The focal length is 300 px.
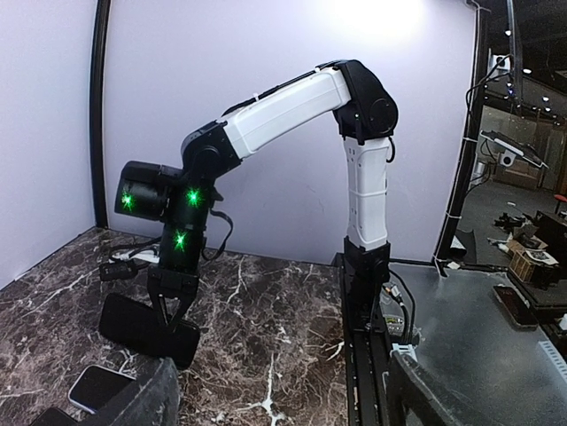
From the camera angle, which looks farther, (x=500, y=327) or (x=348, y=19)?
(x=348, y=19)

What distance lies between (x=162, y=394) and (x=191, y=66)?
768 mm

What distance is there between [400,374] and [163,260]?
0.344 metres

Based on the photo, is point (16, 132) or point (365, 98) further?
point (16, 132)

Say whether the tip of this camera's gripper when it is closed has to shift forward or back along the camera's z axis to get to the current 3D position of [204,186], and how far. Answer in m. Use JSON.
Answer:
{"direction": "forward", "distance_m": 0.277}

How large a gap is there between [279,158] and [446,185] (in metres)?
0.436

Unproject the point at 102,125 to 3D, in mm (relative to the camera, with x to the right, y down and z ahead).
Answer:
(-517, -263, 776)

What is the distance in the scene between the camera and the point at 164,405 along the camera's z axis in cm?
7.8

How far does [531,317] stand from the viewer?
516mm

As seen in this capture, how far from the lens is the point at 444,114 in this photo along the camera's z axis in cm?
64.0

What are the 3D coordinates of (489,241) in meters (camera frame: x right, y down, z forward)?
(2.470, 0.319, 2.923)

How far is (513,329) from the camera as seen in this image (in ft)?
1.629

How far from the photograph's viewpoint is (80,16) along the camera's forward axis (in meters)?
0.579

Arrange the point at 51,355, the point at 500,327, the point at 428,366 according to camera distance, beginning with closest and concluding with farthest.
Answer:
the point at 51,355 < the point at 428,366 < the point at 500,327

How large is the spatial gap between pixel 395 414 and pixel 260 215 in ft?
2.384

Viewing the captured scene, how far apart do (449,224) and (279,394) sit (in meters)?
0.613

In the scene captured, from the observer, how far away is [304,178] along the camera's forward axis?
0.750m

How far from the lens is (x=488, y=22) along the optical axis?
50.9 cm

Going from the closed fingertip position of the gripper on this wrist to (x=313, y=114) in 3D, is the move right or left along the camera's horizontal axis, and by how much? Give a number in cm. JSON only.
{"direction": "right", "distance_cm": 4.6}

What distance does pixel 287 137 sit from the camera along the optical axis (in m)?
0.719

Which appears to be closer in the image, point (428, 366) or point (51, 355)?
point (51, 355)

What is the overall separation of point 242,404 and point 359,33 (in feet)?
2.498

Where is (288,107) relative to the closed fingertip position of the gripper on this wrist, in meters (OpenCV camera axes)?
(0.013, -0.189, 0.279)

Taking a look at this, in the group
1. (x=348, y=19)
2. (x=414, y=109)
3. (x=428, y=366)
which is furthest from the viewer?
(x=414, y=109)

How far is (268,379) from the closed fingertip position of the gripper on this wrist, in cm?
36.0

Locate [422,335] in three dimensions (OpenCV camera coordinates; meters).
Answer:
(0.276, 0.230, 0.500)

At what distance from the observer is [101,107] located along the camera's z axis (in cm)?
75.5
